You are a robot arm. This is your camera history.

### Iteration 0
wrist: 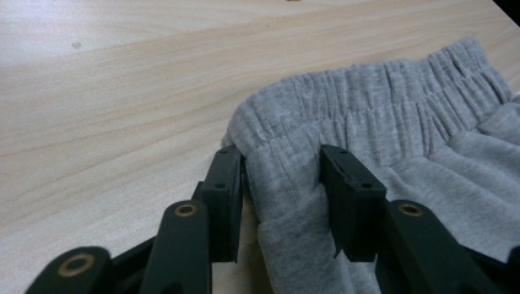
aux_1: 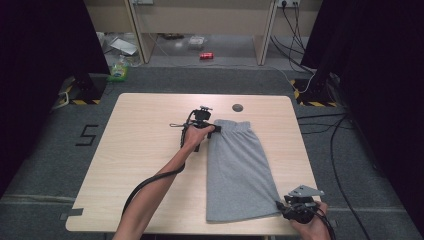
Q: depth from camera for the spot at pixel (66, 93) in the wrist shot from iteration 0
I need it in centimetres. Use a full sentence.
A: The spot at pixel (66, 93) in the wrist shot from iteration 0 is at a depth of 11.7 cm.

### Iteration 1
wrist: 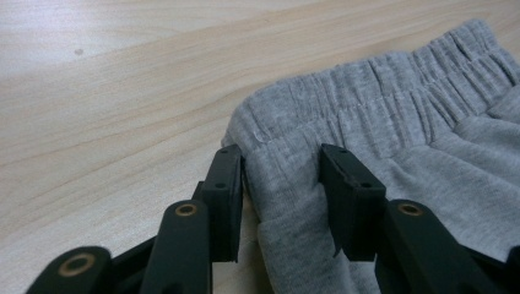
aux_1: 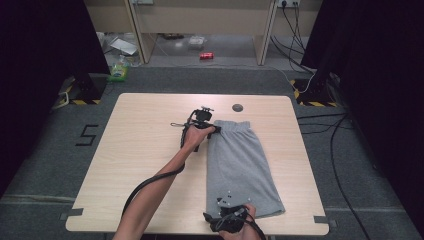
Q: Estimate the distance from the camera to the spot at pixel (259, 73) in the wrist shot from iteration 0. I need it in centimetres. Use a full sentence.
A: The distance from the camera to the spot at pixel (259, 73) in the wrist shot from iteration 0 is 15.4 cm.
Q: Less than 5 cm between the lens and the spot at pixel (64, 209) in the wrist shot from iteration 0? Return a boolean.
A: False
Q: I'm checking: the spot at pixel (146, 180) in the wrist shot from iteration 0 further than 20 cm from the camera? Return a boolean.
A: False
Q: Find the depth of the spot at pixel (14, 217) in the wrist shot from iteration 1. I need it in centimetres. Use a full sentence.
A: The depth of the spot at pixel (14, 217) in the wrist shot from iteration 1 is 9.8 cm.
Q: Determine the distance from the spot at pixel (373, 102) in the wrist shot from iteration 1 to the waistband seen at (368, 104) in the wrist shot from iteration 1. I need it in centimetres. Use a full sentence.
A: Measured in 3D, the distance from the spot at pixel (373, 102) in the wrist shot from iteration 1 to the waistband seen at (368, 104) in the wrist shot from iteration 1 is 0.5 cm.
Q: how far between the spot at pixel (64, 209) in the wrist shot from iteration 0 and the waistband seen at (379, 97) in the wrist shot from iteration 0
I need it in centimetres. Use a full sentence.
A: Between the spot at pixel (64, 209) in the wrist shot from iteration 0 and the waistband seen at (379, 97) in the wrist shot from iteration 0, the distance is 17.4 cm.
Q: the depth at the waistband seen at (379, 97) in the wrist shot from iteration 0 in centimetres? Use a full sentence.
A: The waistband seen at (379, 97) in the wrist shot from iteration 0 has a depth from the camera of 16.9 cm.
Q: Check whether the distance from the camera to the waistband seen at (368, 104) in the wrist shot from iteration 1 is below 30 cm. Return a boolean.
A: True
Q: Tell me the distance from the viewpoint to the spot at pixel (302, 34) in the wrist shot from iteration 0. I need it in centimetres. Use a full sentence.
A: The distance between the lens and the spot at pixel (302, 34) in the wrist shot from iteration 0 is 17.9 cm.
